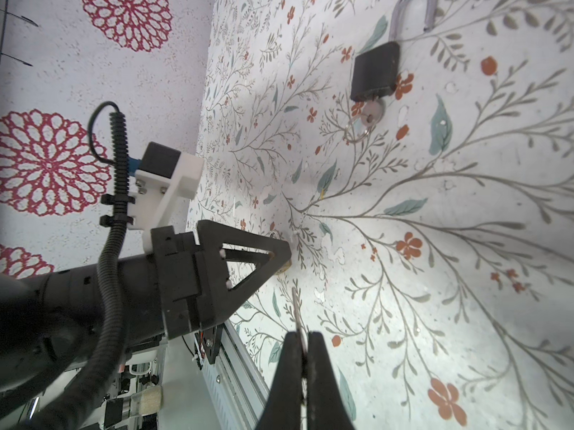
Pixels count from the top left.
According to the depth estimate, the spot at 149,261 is 0.179 m from the camera.
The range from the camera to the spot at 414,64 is 0.141 m.
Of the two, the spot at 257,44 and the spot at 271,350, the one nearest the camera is the spot at 271,350.
